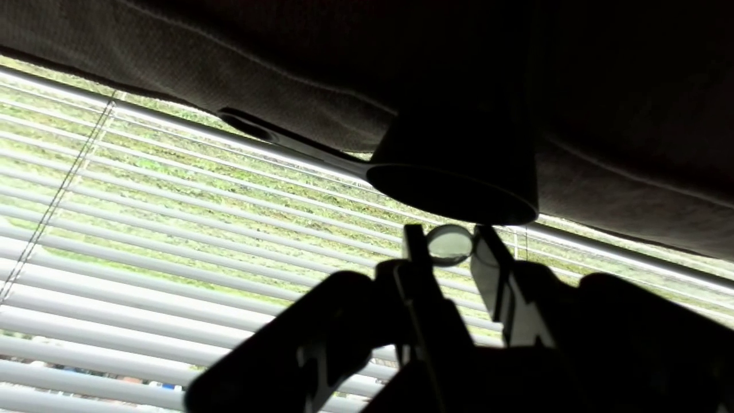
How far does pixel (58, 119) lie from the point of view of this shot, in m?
0.451
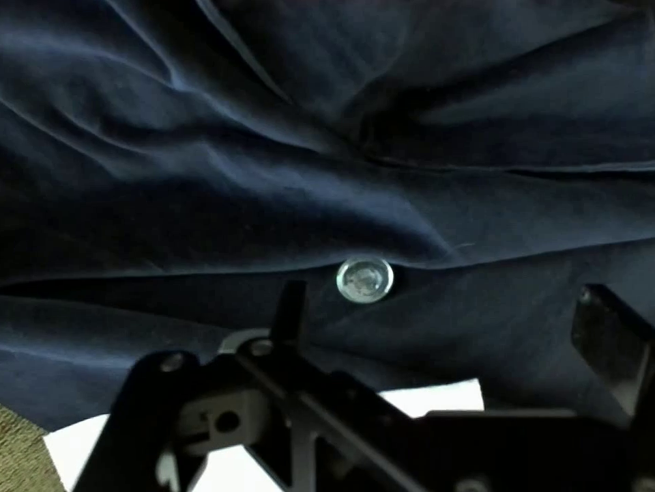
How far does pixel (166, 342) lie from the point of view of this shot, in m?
0.180
